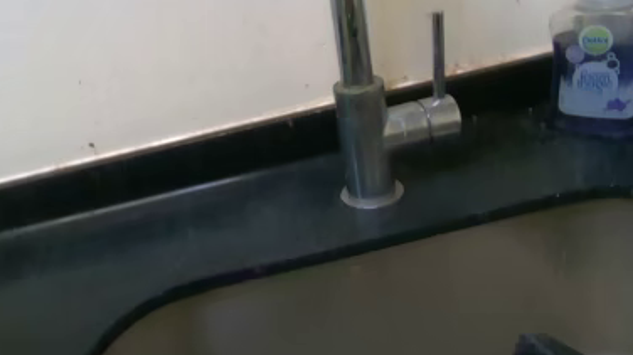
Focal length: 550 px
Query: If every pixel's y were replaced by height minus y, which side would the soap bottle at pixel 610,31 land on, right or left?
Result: right
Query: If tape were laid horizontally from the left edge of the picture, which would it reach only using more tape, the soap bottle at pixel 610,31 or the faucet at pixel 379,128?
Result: the soap bottle
